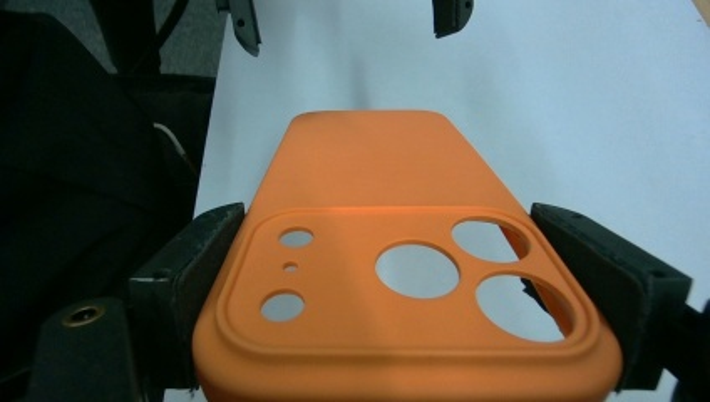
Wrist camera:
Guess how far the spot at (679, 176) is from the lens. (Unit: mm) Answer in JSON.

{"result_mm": 294}

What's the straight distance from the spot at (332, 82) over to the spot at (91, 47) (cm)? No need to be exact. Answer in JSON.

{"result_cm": 107}

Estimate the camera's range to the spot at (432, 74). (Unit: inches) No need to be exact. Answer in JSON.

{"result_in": 12}

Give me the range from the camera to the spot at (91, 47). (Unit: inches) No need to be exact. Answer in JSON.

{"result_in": 40}

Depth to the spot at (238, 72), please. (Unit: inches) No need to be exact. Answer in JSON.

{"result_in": 11}

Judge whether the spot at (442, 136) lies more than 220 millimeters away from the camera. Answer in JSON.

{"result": false}

